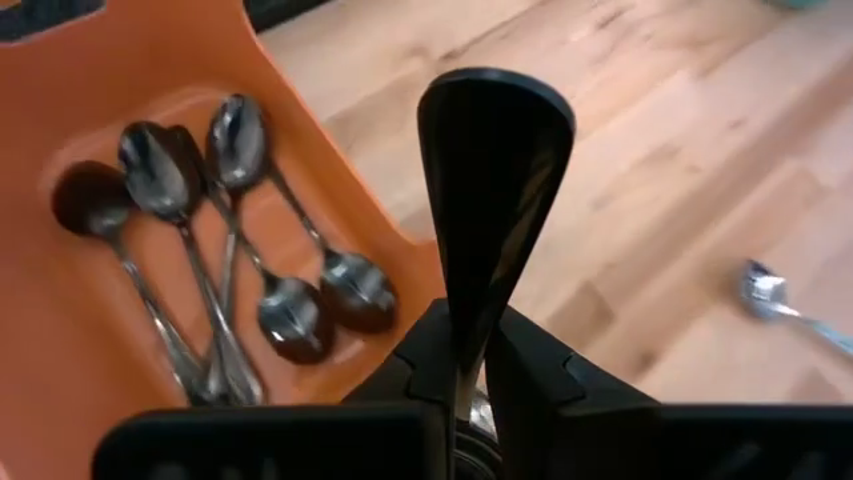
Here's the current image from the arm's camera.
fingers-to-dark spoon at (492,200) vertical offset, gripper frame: up: 4 centimetres
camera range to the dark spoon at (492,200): 7 centimetres
